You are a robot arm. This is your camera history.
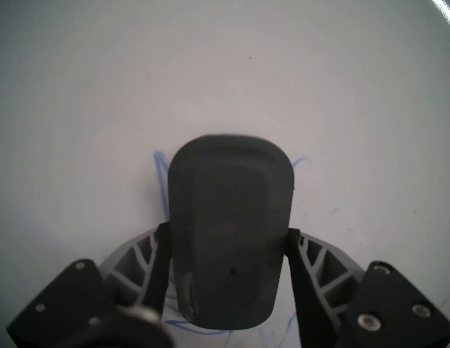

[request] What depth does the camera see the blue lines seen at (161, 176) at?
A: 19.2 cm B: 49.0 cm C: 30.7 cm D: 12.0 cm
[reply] D
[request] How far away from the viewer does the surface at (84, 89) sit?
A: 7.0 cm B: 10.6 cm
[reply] B
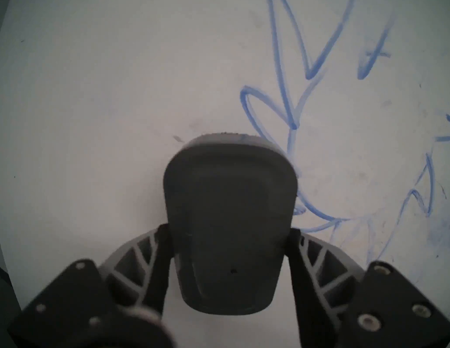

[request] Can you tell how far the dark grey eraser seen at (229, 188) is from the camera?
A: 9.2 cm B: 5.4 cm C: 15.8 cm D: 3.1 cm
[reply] A
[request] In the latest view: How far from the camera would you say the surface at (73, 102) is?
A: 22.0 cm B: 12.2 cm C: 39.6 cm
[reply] B
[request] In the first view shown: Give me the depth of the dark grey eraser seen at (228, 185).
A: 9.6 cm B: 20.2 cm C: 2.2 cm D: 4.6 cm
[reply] A
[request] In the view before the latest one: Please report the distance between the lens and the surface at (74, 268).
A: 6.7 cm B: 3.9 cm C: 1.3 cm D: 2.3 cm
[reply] A
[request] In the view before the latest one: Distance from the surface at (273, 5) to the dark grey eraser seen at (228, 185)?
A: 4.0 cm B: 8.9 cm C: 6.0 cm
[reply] B
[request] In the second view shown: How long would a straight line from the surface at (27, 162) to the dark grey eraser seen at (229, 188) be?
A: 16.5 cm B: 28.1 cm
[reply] A
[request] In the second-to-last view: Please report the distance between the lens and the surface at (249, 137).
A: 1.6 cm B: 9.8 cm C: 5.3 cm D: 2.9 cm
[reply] B
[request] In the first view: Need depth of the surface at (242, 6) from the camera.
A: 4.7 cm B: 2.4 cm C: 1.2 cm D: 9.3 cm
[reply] D
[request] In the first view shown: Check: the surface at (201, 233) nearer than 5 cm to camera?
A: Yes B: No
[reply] B
